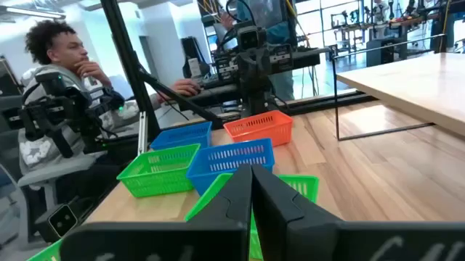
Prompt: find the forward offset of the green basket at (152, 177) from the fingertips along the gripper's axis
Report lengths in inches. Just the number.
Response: 11.4

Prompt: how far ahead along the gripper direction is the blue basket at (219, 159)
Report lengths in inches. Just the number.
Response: 13.3

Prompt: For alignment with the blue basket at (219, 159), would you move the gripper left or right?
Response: left

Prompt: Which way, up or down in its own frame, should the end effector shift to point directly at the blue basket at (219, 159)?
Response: down

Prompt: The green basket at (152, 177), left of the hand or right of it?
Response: left

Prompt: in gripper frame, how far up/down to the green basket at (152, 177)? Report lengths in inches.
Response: 7.1 down

